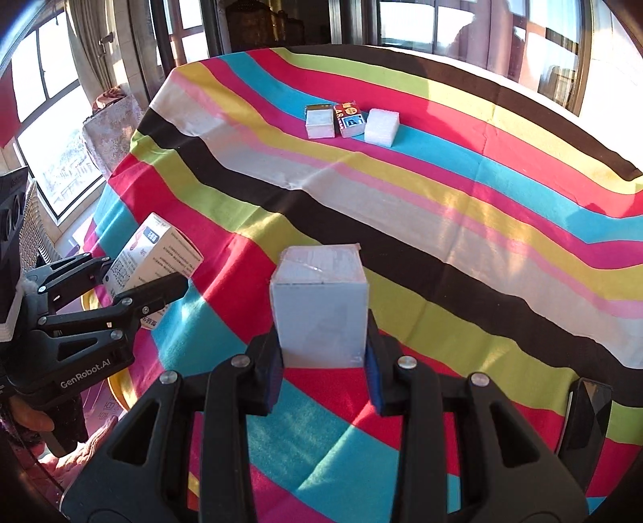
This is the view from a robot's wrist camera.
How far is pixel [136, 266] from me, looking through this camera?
12.1cm.
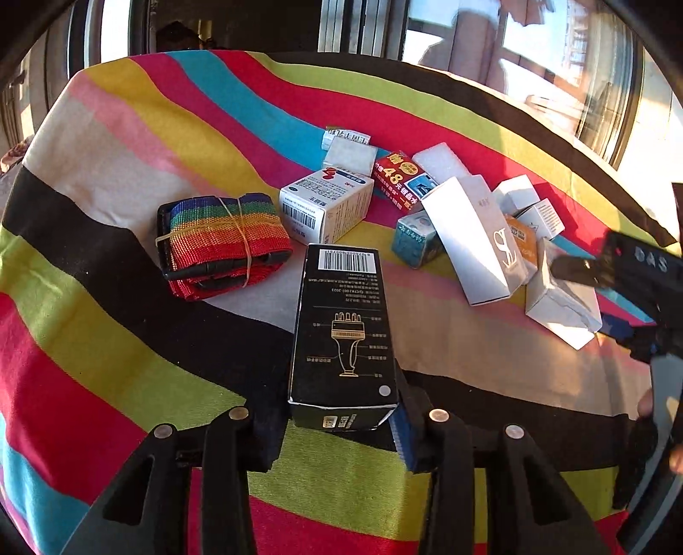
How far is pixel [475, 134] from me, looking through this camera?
22.8cm.
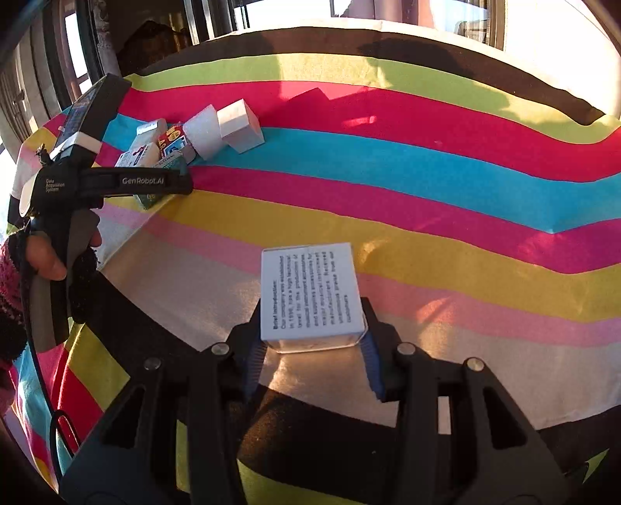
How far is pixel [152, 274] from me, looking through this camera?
15.7cm.
